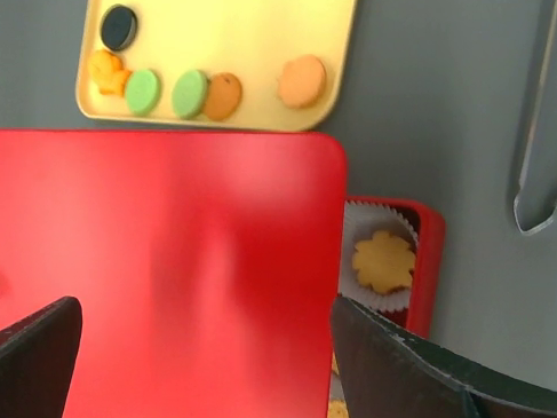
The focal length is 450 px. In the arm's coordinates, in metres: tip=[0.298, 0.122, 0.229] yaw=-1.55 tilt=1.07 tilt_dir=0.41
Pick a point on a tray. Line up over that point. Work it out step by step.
Tray: at (240, 21)
Spot straight below the gripper: (278, 300)
Gap right in the image ≈ -0.108 m
Gap up in the image ≈ 0.236 m
Image right, in the arm's axes = (cos(yaw), sin(yaw)) = (cos(-1.55), sin(-1.55)) = (0.021, -1.000)
Image up, in the arm's axes = (-sin(yaw), cos(yaw)) = (1.000, 0.021)
Move = gap right × image right + gap up × image up = -0.108 × (0.021, -1.000) + 0.236 × (1.000, 0.021) = (0.234, 0.113) m
New position = tip + move = (0.298, 0.122) + (0.234, 0.113) = (0.532, 0.235) m
Length of the move = √(0.234² + 0.113²) = 0.260 m
Lined up before the move (within 0.02 m)? 0.260 ≥ 0.02, so no
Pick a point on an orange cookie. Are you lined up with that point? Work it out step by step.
Orange cookie: at (224, 87)
Spot straight below the gripper: (278, 300)
Gap right in the image ≈ -0.122 m
Gap up in the image ≈ 0.178 m
Image right, in the arm's axes = (cos(yaw), sin(yaw)) = (cos(-1.55), sin(-1.55)) = (0.021, -1.000)
Image up, in the arm's axes = (-sin(yaw), cos(yaw)) = (1.000, 0.021)
Move = gap right × image right + gap up × image up = -0.122 × (0.021, -1.000) + 0.178 × (1.000, 0.021) = (0.175, 0.126) m
New position = tip + move = (0.298, 0.122) + (0.175, 0.126) = (0.473, 0.248) m
Length of the move = √(0.175² + 0.126²) = 0.216 m
Lined up (within 0.02 m)? 0.216 ≥ 0.02, so no
